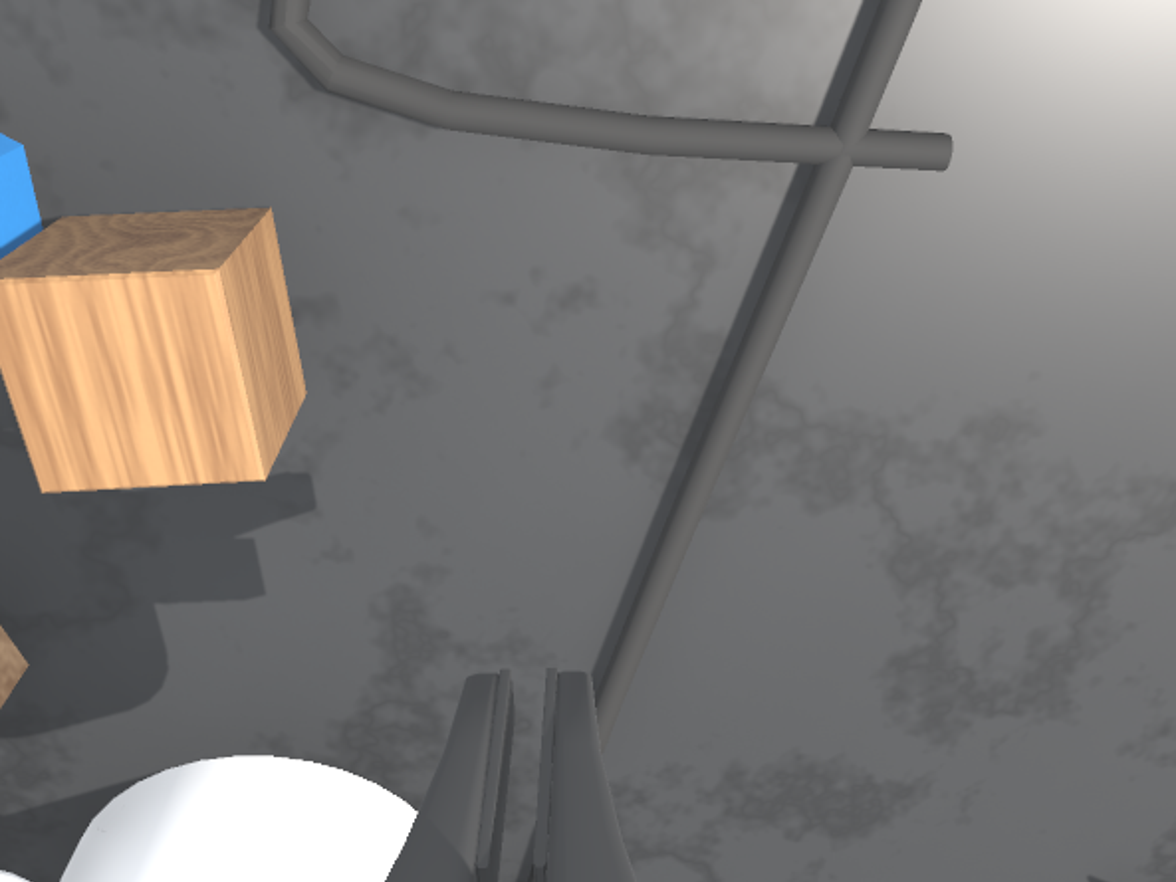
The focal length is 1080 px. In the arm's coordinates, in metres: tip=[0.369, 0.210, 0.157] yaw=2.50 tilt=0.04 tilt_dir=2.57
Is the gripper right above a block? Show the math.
Block: at (149, 349)
Spot straight below the gripper: (536, 427)
Gap right in the image ≈ -0.049 m
Gap up in the image ≈ 0.028 m
Image right, in the arm's axes = (cos(yaw), sin(yaw)) = (cos(2.50), sin(2.50)) = (-0.801, 0.598)
Image up, in the arm's axes = (-sin(yaw), cos(yaw)) = (-0.598, -0.801)
Move = gap right × image right + gap up × image up = -0.049 × (-0.801, 0.598) + 0.028 × (-0.598, -0.801) = (0.023, -0.052) m
Target = tip + move = (0.369, 0.210) + (0.023, -0.052) = (0.392, 0.158) m
Length of the move = √(0.023² + (-0.052)²) = 0.057 m
Lined up (within 0.02 m)? 0.057 ≥ 0.02, so no
